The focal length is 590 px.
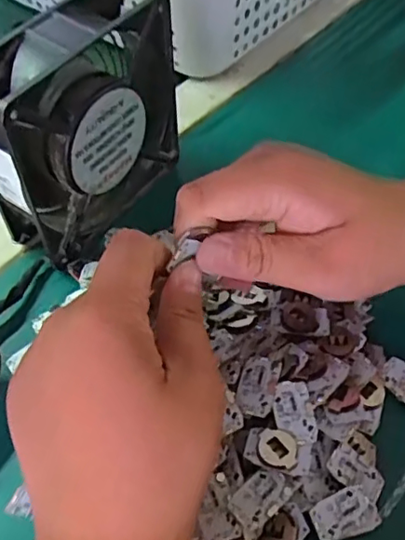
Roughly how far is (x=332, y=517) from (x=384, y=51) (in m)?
0.398

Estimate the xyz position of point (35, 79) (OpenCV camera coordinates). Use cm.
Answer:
(-8.0, -9.0, 29.0)

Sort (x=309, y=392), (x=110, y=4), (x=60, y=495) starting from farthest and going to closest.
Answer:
1. (x=110, y=4)
2. (x=309, y=392)
3. (x=60, y=495)

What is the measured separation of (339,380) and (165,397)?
0.120m

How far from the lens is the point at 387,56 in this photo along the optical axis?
51.0 cm

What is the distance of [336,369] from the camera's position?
0.285 metres

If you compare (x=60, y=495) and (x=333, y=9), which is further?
(x=333, y=9)

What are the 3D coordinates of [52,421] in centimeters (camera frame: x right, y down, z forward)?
(-5.2, 5.2, 19.9)

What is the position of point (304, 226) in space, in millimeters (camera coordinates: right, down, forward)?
(41, -17, 242)

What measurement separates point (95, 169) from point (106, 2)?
0.089m

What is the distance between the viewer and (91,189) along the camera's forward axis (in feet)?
1.129

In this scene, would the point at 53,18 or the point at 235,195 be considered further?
the point at 53,18

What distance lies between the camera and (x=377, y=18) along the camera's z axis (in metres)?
0.535

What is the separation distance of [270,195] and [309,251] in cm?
2.8

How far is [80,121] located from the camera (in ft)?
1.036

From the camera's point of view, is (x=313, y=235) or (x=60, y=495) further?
(x=313, y=235)

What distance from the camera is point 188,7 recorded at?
1.407 feet

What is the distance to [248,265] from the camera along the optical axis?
239 mm

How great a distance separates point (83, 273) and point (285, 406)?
144mm

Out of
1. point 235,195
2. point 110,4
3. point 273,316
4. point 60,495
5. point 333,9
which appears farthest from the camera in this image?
point 333,9

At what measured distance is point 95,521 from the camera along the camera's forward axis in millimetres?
175

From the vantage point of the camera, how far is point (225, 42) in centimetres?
46.2
